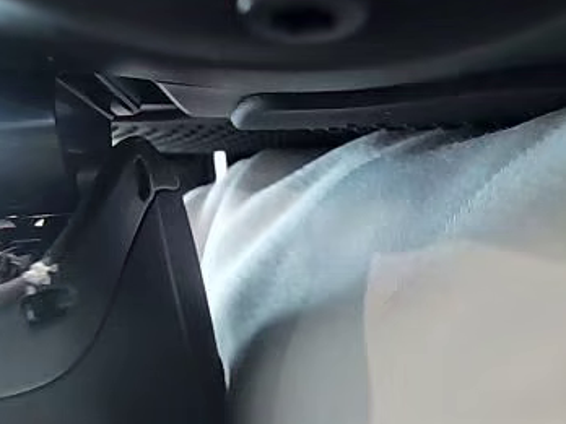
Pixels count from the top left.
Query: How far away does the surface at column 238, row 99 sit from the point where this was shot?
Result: Approximately 70 mm.
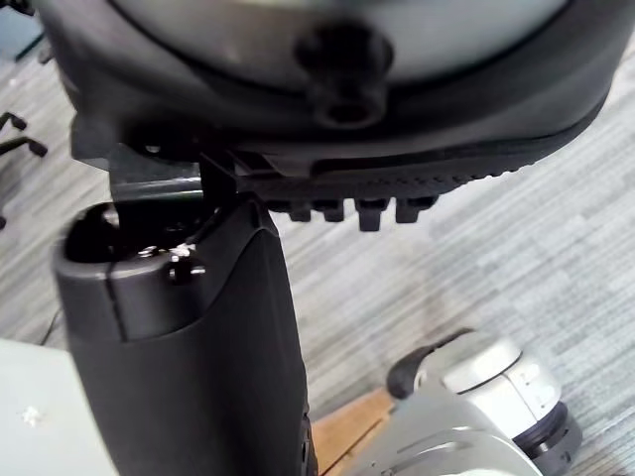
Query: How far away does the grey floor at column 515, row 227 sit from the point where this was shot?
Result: Approximately 557 mm.
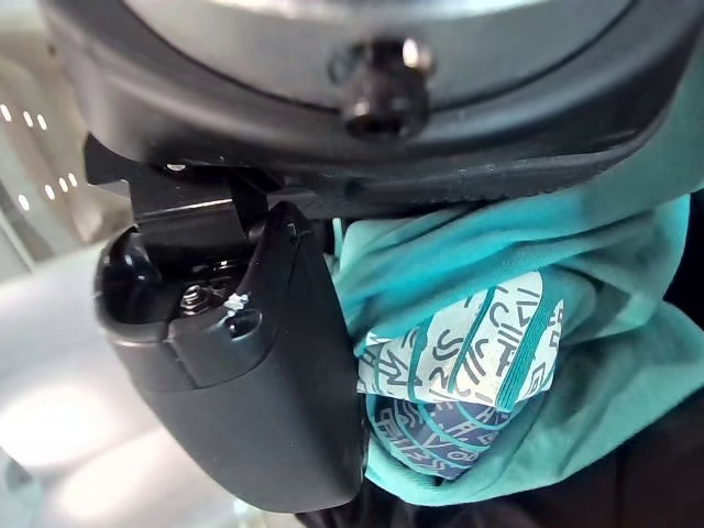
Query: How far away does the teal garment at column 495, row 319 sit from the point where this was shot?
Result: Approximately 89 mm.
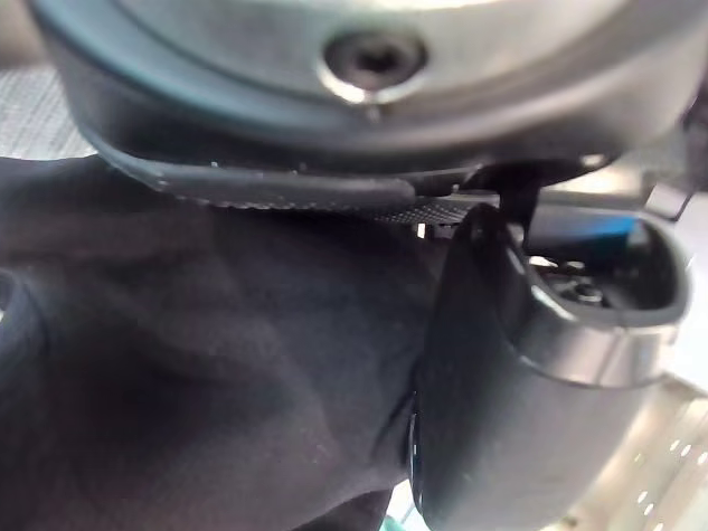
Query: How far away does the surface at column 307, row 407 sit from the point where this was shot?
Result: Approximately 82 mm.
